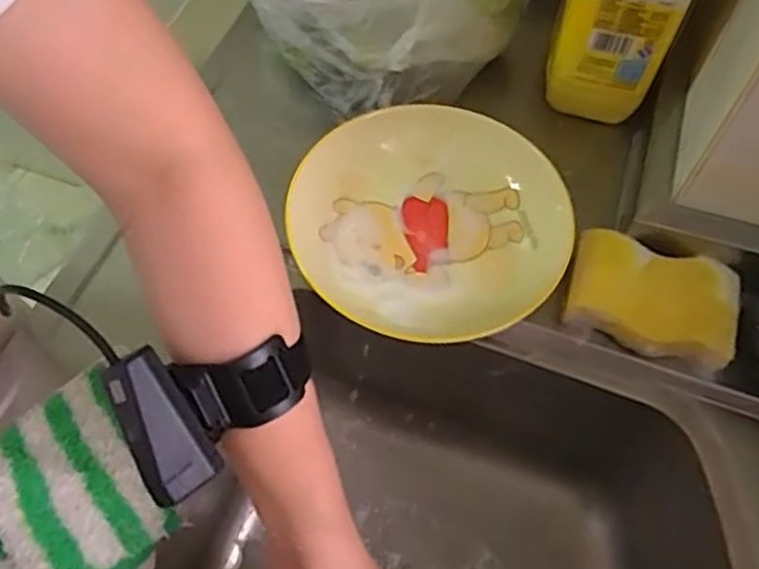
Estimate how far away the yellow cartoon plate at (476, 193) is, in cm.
52.0
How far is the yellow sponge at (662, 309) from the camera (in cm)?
47.6
